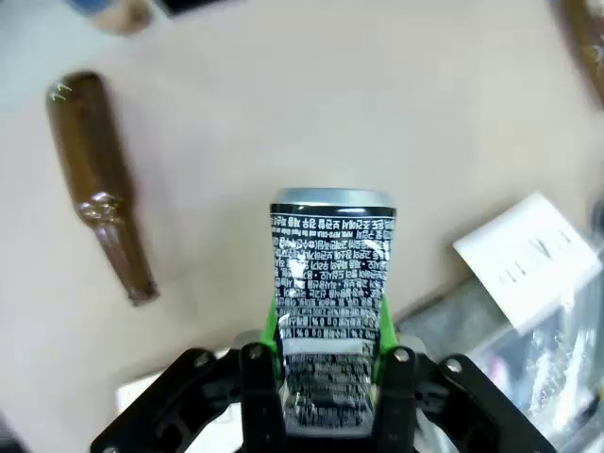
Relative to the camera, the can at column 330, row 274 sits at a depth of 11.6 cm.
Relative to the camera, point column 157, row 215 sits at a depth of 27.6 cm.
Relative to the camera, point column 132, row 134 sits at a depth of 26.2 cm.
Relative to the camera, point column 497, row 241 sits at a depth of 28.7 cm.
Relative to the camera, point column 227, row 52 sits at a depth of 26.6 cm.
Relative to the camera, point column 377, row 350 sits at a depth of 11.9 cm.
